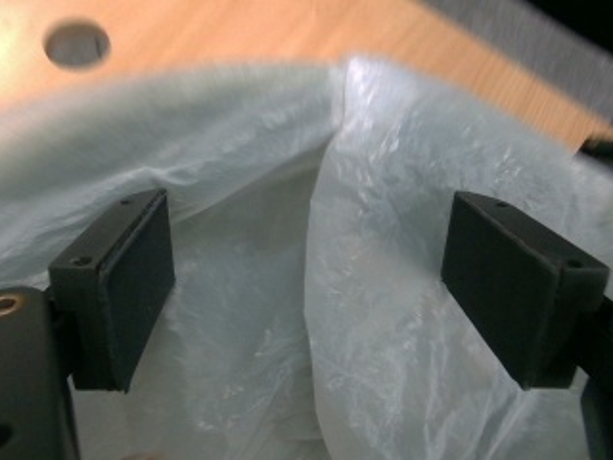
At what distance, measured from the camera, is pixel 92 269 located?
0.227 ft

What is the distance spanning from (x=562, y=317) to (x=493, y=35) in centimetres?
43.2

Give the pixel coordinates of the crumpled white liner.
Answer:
[378, 278]

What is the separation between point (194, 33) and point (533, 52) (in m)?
0.334

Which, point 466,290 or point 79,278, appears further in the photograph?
point 466,290

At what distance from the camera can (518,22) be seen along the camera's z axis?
0.443 meters

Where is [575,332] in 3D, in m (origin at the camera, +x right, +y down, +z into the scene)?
(0.049, 0.019, 0.078)

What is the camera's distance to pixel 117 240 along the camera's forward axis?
8.0 cm

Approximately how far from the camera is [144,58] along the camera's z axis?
1.074 feet

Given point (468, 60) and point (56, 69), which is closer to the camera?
point (56, 69)

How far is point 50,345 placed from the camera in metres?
0.060

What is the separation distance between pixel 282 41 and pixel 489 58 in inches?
7.88

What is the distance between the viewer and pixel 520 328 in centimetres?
8.5

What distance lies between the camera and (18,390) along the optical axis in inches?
2.01

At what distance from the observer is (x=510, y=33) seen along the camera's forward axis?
1.419 ft

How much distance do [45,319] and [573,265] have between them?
92 mm

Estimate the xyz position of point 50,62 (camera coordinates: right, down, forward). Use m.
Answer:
(-0.198, -0.130, 0.309)

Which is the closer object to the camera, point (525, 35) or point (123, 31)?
point (123, 31)
